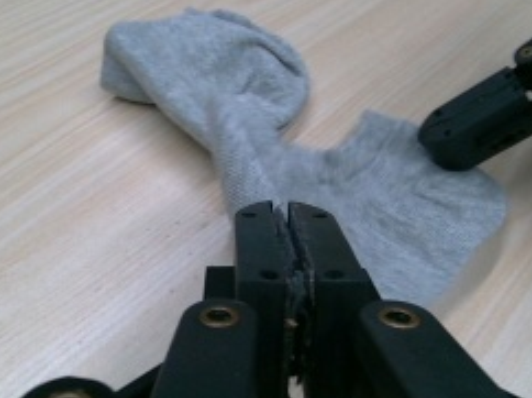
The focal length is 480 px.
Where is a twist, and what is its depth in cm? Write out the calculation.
Position in the image: (240, 144)
Edge pixels: (108, 32), (467, 262)
Apparent size = sqrt((467 - 108)**2 + (262 - 32)**2) = 426 px
Real size ~ 16.9 cm
Distance = focal length * real size / apparent size = 480 * 16.9 / 426 = 19.0 cm
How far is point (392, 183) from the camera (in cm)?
19.4
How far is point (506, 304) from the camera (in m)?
0.17
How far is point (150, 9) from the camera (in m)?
0.27
